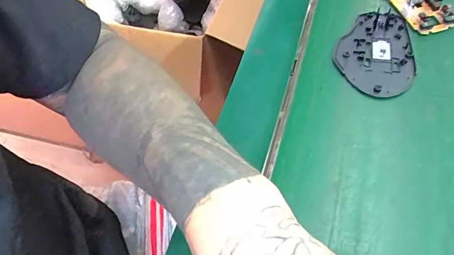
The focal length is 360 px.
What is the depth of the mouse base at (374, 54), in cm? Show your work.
Edges: (375, 11), (375, 98)
True size ≈ 8.6 cm
Size in pixels = 98 - 11 = 87 px
Depth = focal length · true size / size in pixels = 360 · 8.6 / 87 = 35.6 cm
